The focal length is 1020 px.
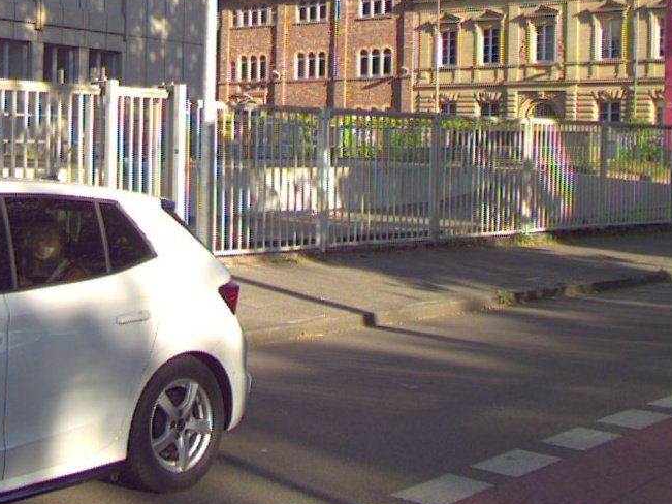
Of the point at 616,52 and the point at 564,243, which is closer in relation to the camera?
the point at 564,243

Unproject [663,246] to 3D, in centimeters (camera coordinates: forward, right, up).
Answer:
(1755, 484, 15)

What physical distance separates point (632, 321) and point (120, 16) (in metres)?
30.6

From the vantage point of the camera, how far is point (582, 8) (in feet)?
192

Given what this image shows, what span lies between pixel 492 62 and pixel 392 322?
53.1 meters

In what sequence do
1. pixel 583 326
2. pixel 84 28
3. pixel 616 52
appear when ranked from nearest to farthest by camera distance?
1. pixel 583 326
2. pixel 84 28
3. pixel 616 52

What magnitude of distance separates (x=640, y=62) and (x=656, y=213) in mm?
38095

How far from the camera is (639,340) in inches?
372

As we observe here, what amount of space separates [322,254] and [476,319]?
143 inches

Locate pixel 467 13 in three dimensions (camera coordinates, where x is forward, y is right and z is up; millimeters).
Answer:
(61732, 7275, 13209)

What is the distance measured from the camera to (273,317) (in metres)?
9.26

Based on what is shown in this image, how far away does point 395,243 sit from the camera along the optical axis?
591 inches

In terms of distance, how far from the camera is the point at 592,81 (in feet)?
193

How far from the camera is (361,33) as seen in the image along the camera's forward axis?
214ft

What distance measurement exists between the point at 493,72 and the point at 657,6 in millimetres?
8824

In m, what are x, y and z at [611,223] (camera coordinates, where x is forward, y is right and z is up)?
(19.78, 4.65, 0.53)

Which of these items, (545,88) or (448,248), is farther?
(545,88)

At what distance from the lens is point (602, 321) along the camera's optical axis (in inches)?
412

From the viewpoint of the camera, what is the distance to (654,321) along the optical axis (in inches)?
415

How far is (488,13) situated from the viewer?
61.1 m

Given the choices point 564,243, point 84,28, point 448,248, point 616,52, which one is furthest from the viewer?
point 616,52

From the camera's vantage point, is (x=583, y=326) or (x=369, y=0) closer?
(x=583, y=326)

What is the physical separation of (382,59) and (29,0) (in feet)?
111
